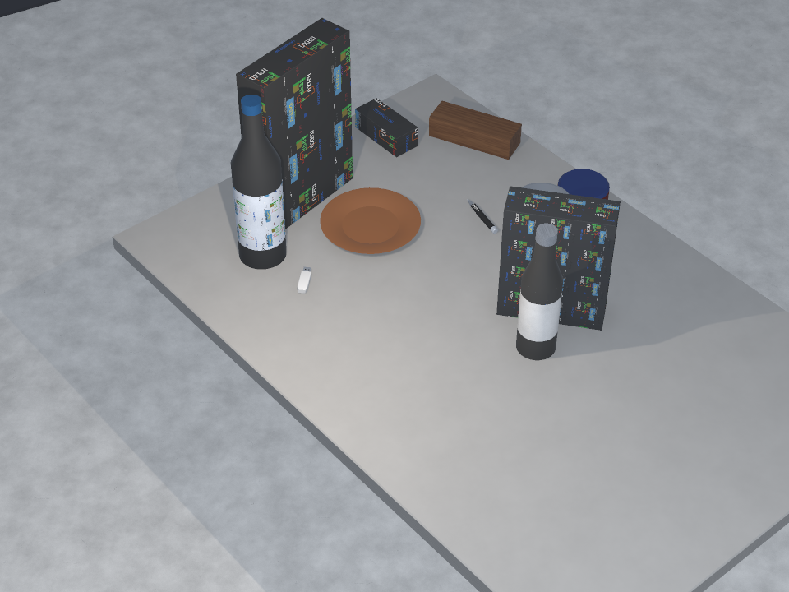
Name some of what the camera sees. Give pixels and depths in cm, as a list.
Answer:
- block (475,130): 259.1 cm
- plate (370,220): 247.8 cm

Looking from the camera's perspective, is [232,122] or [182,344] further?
[232,122]

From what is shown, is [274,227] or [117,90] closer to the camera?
[274,227]

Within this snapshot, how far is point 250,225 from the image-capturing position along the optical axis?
2338 millimetres

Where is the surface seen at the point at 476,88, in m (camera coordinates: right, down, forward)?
(0.203, -0.515, 3.768)

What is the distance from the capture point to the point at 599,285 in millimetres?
2240

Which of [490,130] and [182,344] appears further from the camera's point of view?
[182,344]

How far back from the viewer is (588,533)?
2.027 m

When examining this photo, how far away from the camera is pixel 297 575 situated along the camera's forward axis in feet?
8.893

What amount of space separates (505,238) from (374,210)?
0.347m

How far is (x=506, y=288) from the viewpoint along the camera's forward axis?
2.283m

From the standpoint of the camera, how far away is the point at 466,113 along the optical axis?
2.624 meters

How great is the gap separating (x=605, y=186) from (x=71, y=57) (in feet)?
6.053

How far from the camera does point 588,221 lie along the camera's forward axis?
216.3 cm

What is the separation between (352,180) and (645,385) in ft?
2.106

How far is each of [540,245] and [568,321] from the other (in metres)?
0.220

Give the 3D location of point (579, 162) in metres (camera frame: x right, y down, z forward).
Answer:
(0.433, -0.313, 3.559)

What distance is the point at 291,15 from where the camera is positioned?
13.125ft
